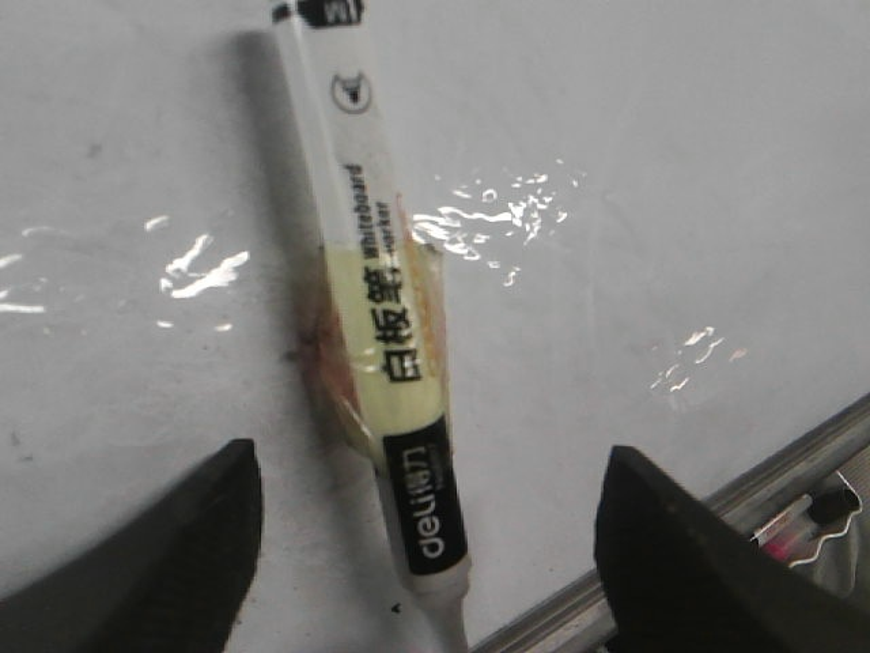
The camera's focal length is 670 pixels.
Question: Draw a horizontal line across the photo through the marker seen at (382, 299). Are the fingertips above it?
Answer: No.

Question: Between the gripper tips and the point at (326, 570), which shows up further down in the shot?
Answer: The point at (326, 570) is further down in the shot.

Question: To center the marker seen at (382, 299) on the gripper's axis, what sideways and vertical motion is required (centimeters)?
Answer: The gripper should go 0.8 cm to the left and 3.3 cm up.

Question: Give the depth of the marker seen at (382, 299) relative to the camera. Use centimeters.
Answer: Close to 11.0 cm.

